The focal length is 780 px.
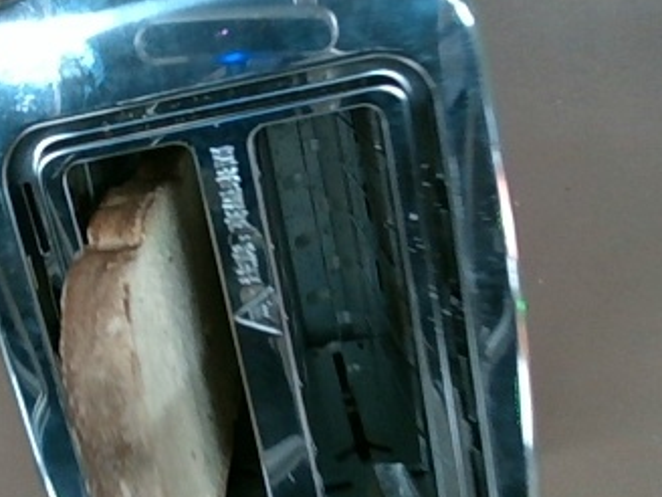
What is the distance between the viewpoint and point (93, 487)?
7.47 inches

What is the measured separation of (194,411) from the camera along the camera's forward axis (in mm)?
220

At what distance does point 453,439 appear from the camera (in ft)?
0.804

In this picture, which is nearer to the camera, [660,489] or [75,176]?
[75,176]

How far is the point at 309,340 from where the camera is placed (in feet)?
0.789

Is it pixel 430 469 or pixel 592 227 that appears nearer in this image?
pixel 430 469

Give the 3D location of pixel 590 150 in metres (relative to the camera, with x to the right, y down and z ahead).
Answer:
(0.129, -0.050, 0.413)

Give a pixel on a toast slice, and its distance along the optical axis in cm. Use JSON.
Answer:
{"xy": [150, 401], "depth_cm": 19.0}

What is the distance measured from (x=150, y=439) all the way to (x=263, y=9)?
0.110m

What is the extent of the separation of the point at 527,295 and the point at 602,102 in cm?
10.6

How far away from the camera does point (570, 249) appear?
1.406 ft

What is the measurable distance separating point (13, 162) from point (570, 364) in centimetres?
33.8

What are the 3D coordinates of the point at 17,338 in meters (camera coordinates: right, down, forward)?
(-0.090, 0.026, 0.217)

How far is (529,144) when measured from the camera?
0.408 metres

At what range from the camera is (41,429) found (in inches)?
8.93

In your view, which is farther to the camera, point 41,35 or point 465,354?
point 465,354

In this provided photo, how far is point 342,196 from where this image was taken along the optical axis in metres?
0.229

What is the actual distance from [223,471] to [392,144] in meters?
0.110
